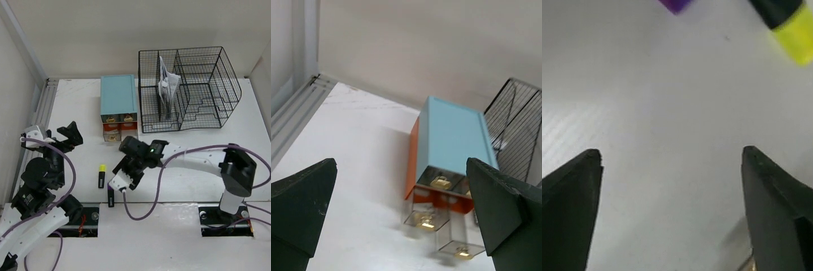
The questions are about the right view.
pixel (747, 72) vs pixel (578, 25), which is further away pixel (747, 72)
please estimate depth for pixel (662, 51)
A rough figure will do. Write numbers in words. twenty-two centimetres
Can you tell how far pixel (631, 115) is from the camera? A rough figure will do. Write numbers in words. twenty-three centimetres
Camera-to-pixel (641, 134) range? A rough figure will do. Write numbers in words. twenty-four centimetres
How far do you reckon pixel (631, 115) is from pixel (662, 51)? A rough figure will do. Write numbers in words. four centimetres
